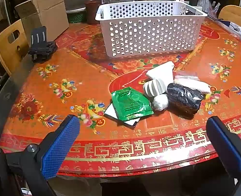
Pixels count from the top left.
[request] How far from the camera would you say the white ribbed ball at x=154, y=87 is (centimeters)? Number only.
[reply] 26.7
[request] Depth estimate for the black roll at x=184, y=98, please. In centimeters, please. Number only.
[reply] 24.2
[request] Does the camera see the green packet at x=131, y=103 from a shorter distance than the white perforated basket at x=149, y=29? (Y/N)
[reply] Y
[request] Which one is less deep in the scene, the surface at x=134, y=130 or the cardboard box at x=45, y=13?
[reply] surface at x=134, y=130
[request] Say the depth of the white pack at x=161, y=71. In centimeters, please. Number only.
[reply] 31.5
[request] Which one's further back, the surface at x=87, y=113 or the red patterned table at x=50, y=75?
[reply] red patterned table at x=50, y=75
